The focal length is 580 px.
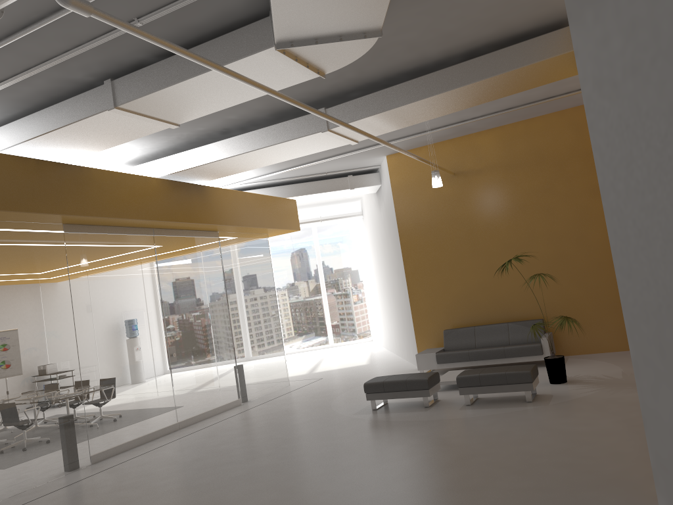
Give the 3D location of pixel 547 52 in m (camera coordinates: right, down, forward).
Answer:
(2.45, -2.33, 6.77)

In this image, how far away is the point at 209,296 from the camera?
1058 cm

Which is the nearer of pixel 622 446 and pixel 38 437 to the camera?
pixel 622 446

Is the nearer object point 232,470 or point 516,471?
point 516,471

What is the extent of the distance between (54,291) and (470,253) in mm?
7470

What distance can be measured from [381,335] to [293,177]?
21.3 ft

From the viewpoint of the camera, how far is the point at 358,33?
5.40 metres

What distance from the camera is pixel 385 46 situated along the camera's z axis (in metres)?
6.74

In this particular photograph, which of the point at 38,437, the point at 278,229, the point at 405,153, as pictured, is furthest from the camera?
the point at 278,229

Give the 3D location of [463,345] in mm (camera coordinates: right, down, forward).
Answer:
(2414, 1774, 11120)

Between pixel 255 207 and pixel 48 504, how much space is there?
654 centimetres

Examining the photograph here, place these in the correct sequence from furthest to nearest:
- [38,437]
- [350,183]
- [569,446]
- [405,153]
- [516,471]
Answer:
[350,183] → [405,153] → [38,437] → [569,446] → [516,471]

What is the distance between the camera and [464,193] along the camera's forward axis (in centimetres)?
1160

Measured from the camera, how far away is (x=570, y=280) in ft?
35.2

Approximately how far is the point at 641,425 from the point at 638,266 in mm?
2822

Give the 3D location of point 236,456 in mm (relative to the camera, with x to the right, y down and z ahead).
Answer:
(-1221, 2477, 7099)

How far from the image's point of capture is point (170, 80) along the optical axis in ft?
19.5

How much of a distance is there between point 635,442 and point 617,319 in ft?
18.3

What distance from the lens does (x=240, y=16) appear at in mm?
5543

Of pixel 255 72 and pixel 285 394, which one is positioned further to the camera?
pixel 285 394

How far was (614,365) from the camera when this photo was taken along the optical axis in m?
9.20

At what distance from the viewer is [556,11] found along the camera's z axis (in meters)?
6.51

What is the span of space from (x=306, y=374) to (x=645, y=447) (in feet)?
30.8
